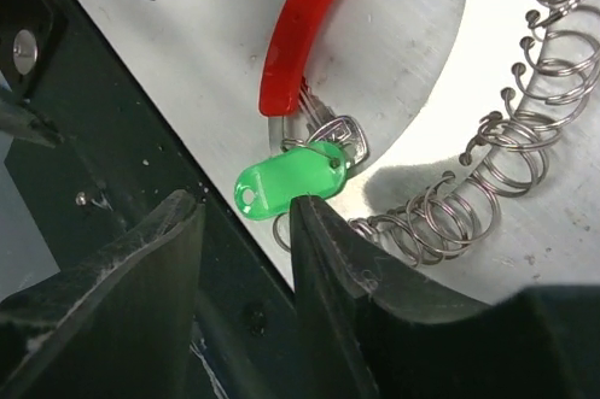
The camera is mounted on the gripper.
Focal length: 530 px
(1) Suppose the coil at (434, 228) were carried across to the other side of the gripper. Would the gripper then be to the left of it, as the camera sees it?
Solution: no
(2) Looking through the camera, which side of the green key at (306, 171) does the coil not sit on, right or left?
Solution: left
